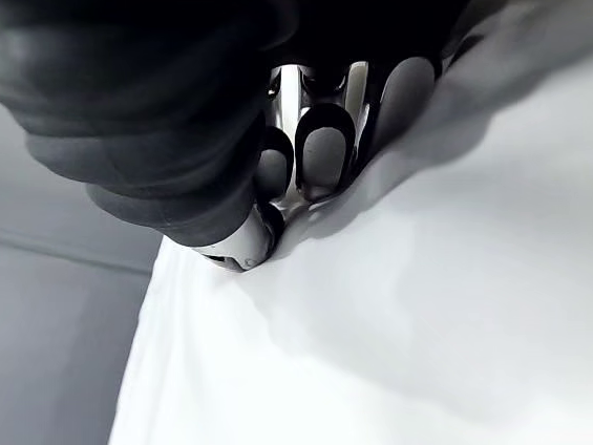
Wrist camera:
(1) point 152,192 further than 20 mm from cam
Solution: Yes
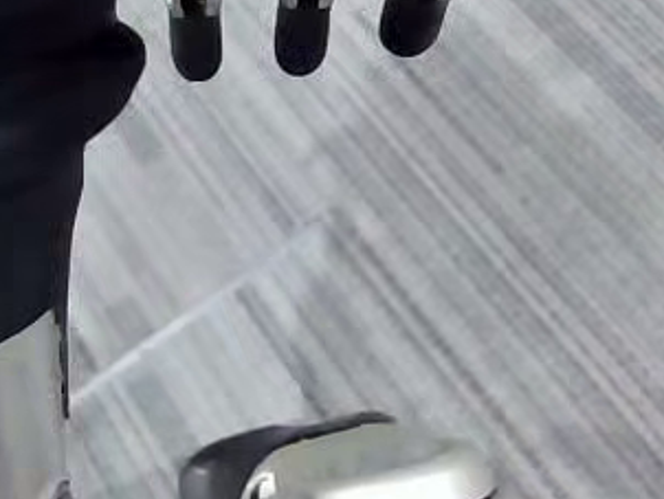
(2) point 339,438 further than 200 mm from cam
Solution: Yes
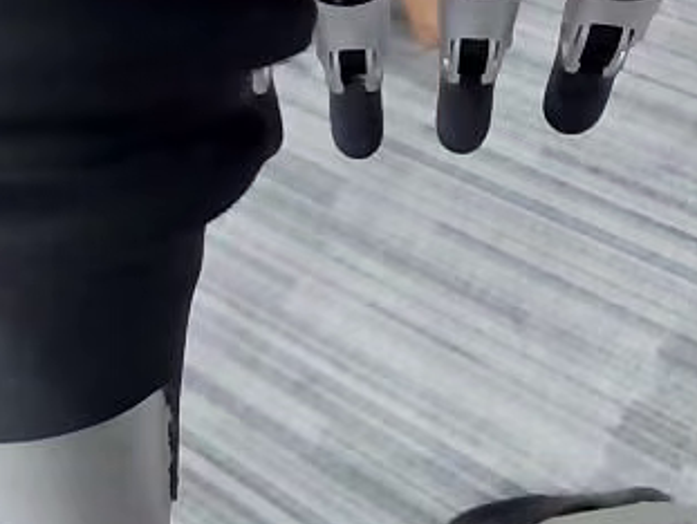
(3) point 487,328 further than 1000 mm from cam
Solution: No
